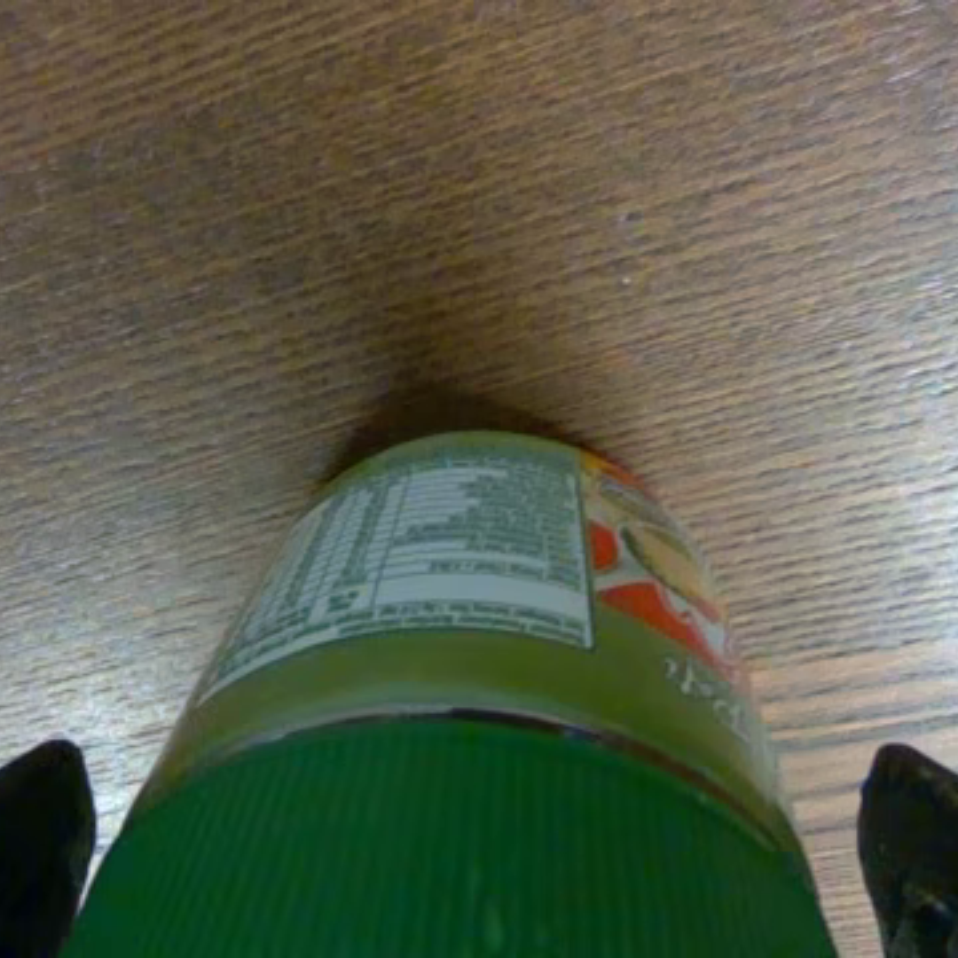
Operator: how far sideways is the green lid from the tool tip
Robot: left: 2 millimetres
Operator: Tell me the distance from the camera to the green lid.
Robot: ~57 millimetres
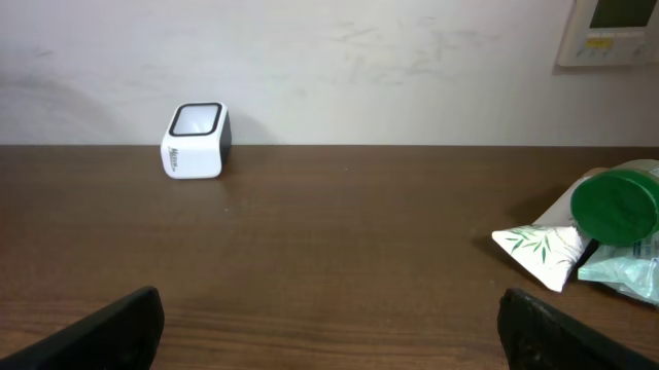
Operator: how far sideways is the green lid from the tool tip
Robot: right: 264 millimetres
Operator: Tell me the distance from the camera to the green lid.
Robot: ~303 millimetres
